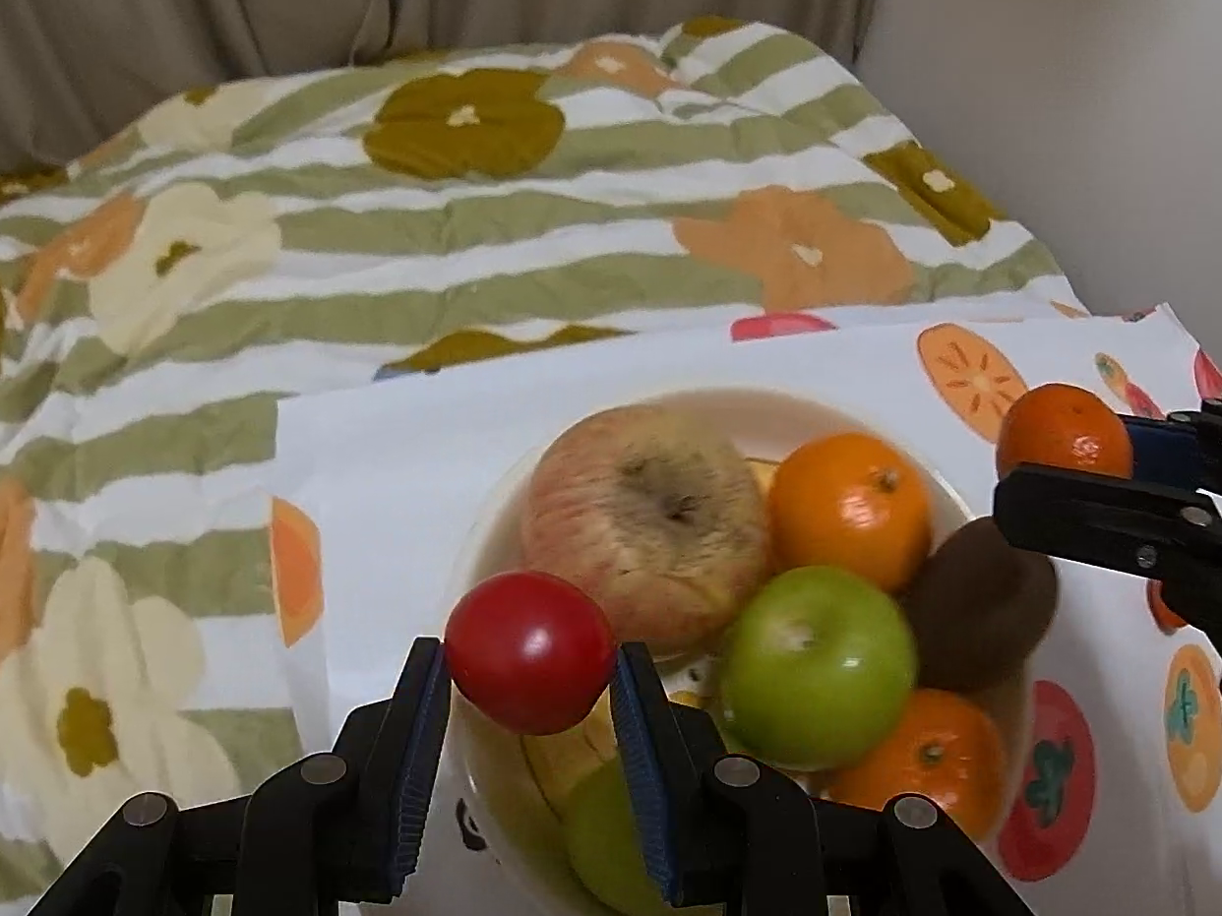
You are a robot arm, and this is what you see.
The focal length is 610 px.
For this image, determine the depth of the apple. (Unit: inches) Leave out the unit. -> 6
Across, is the cherry tomato bigger than 0.6 in? -> yes
